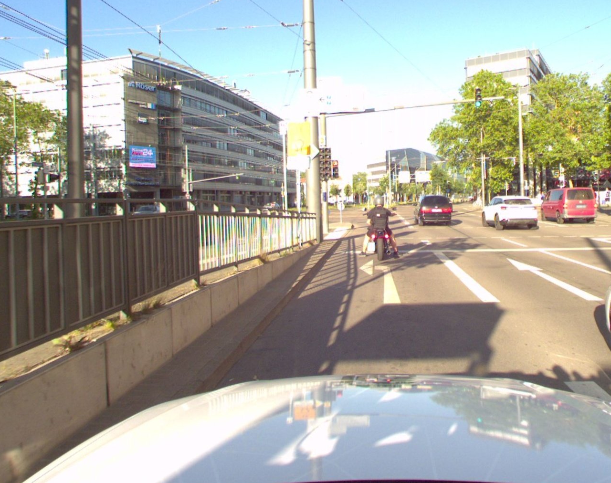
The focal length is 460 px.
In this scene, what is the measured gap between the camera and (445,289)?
751 centimetres

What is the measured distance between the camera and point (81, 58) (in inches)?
143

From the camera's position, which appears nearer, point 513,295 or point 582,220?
point 513,295

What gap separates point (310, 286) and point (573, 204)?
20340mm

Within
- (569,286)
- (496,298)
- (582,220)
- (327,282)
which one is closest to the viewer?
(496,298)

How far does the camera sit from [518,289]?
7.14 metres

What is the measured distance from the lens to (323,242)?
600 inches

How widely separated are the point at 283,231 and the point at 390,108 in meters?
12.1

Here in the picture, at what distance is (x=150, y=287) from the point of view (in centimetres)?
436

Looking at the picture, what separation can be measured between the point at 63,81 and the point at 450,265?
8.39 m

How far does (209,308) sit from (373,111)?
1668 centimetres

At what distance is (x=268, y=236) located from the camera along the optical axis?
343 inches

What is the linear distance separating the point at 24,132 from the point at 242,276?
66024 mm

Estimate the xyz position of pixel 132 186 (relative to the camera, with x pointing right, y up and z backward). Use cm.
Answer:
(-2593, 865, -7563)

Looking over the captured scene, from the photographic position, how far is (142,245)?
424 centimetres

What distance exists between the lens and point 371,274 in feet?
30.2

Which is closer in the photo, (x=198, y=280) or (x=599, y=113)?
(x=198, y=280)

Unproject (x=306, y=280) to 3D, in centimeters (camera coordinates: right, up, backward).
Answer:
(8, -71, -884)

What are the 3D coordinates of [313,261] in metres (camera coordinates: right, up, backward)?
(0.26, -0.43, -10.61)

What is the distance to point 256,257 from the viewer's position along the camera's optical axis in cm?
799

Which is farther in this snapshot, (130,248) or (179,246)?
(179,246)

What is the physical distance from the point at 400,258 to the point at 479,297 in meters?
4.46

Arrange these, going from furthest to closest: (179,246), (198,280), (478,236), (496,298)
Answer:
(478,236), (496,298), (198,280), (179,246)
